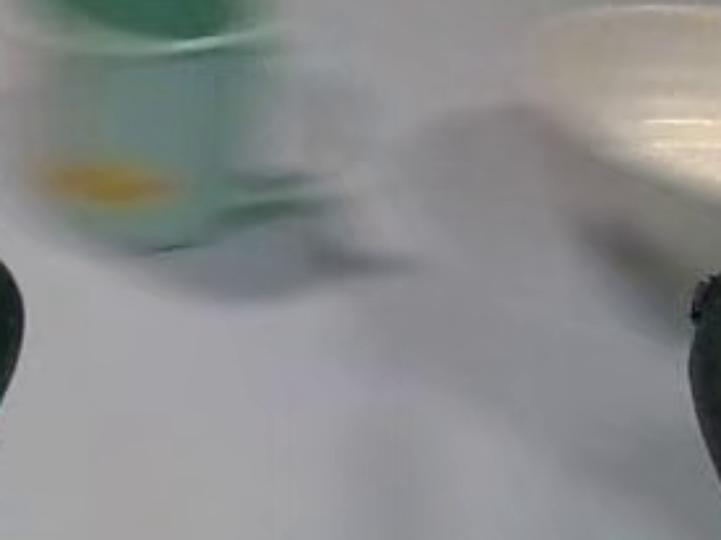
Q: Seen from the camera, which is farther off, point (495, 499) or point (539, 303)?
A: Point (539, 303).
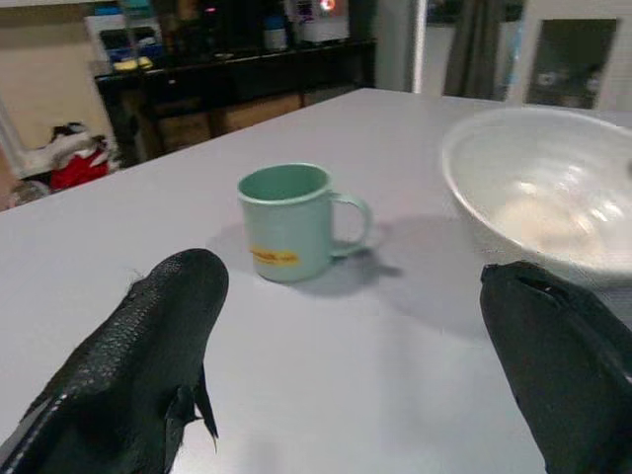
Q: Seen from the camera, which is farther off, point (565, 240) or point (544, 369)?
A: Point (565, 240).
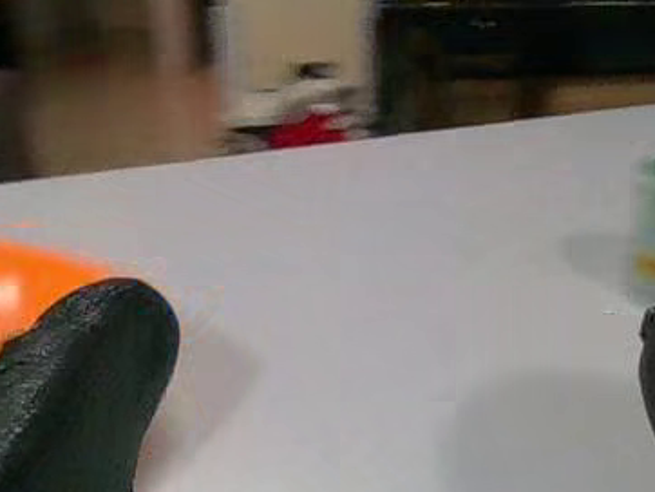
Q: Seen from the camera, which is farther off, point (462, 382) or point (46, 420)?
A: Point (462, 382).
